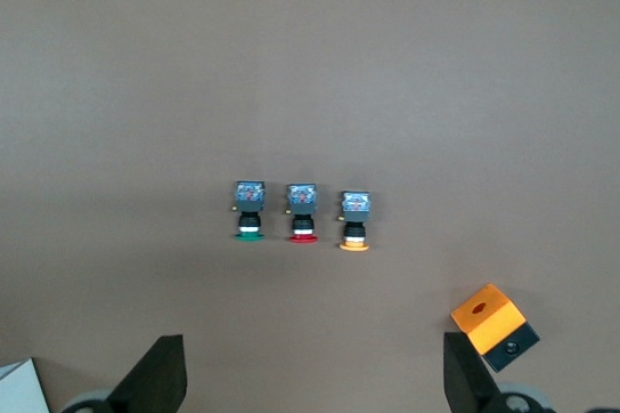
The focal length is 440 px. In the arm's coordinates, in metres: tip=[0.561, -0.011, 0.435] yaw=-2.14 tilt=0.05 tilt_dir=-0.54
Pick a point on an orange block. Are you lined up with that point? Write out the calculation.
Orange block: pixel (489, 316)
Going straight down, the gripper lands at: (332, 203)
Gap right in the picture ≈ 0.195 m
Gap up in the picture ≈ -0.138 m
Picture right, in the arm's axes = (cos(yaw), sin(yaw)) = (cos(-2.14), sin(-2.14)) = (-0.539, -0.842)
Picture up, in the arm's axes = (-sin(yaw), cos(yaw)) = (0.842, -0.539)
Move = gap right × picture right + gap up × picture up = 0.195 × (-0.539, -0.842) + (-0.138) × (0.842, -0.539) = (-0.221, -0.090) m
New position = tip + move = (0.561, -0.011) + (-0.221, -0.090) = (0.340, -0.101) m
Distance to move = √((-0.221)² + (-0.090)²) = 0.239 m
Lined up (within 0.02 m)? 0.239 ≥ 0.02, so no
